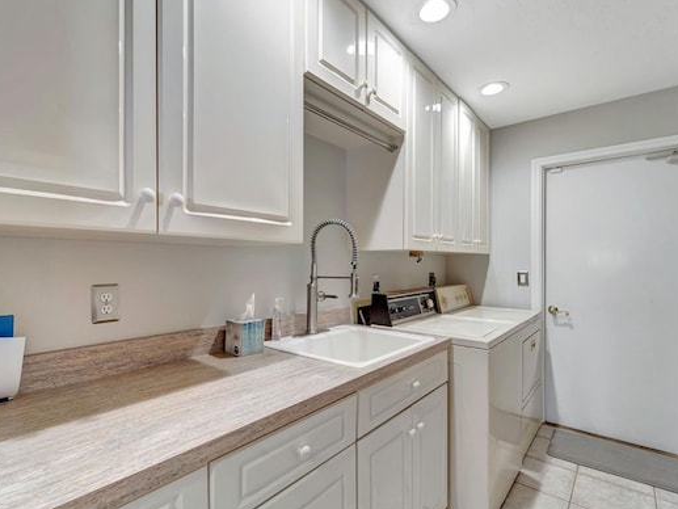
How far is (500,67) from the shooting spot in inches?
80.6

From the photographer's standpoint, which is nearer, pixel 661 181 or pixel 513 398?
pixel 513 398

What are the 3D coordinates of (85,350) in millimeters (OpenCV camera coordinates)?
(-732, 278, 1012)

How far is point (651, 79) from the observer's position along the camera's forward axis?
223 cm

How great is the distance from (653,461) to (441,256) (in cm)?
185

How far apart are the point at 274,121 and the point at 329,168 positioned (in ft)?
2.70

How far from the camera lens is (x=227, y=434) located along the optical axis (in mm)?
729

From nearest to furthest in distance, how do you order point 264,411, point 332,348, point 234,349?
point 264,411, point 234,349, point 332,348

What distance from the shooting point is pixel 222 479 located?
73 centimetres

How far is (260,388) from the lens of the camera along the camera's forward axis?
982 millimetres

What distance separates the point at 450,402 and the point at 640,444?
176 cm

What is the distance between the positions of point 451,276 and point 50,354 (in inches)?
113

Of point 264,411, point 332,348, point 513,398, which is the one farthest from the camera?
point 513,398

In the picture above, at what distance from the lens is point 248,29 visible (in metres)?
1.05

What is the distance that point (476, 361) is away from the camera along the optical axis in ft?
5.47

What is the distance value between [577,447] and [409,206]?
6.78ft

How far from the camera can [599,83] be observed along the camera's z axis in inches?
89.1

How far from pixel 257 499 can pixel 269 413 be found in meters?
0.18

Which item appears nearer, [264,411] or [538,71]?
[264,411]

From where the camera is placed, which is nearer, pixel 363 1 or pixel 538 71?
pixel 363 1

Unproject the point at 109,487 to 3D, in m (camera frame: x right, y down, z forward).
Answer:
(-0.36, 0.36, 0.55)

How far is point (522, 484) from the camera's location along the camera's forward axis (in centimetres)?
209

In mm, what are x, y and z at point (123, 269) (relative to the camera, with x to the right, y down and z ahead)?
(-688, 47, 1117)
